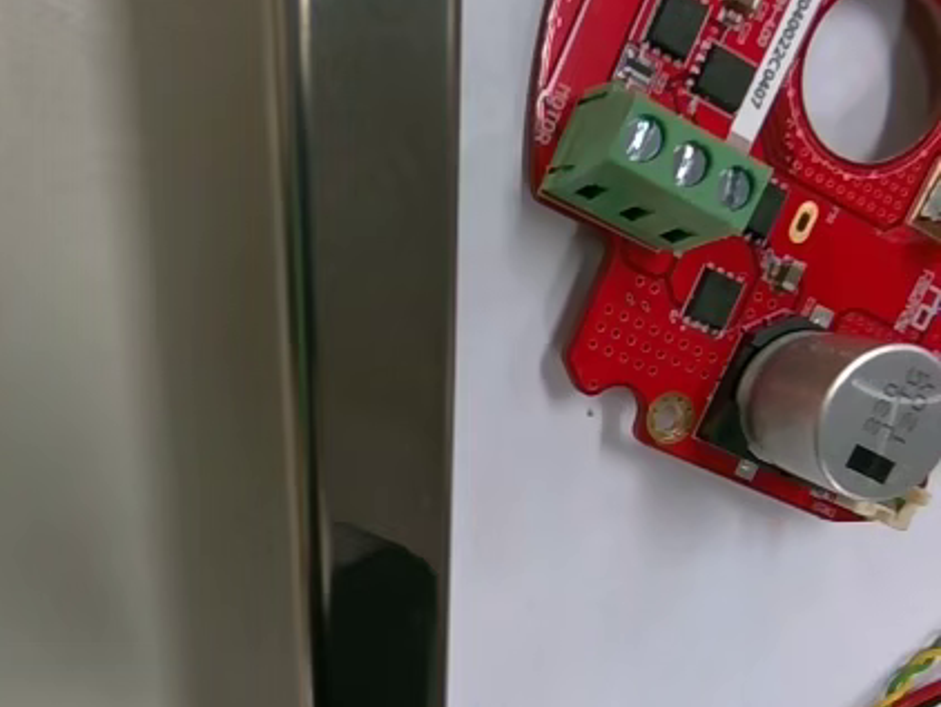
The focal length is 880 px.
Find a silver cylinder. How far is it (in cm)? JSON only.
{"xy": [861, 420], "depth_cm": 10.7}
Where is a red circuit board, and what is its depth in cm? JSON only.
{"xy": [861, 255], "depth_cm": 11.9}
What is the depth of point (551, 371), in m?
0.116
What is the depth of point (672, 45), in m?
0.104
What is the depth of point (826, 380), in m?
0.107
